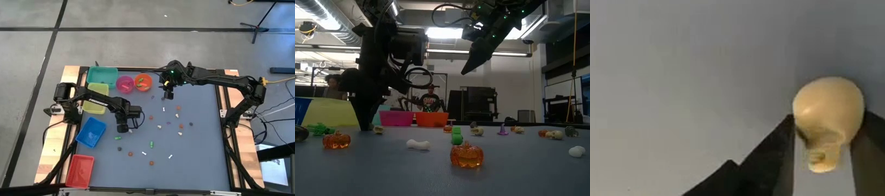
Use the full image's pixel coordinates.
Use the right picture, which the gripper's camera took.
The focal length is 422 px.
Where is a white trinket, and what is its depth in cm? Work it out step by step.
Pixel: (827, 114)
Endpoints: (796, 124), (862, 124)
Size in pixels = 862 - 796 = 66 px
Real size: about 1.5 cm
Distance = focal length * real size / size in pixels = 422 * 1.5 / 66 = 9.6 cm
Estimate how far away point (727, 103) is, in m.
0.105
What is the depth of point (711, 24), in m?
0.097
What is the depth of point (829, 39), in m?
0.094
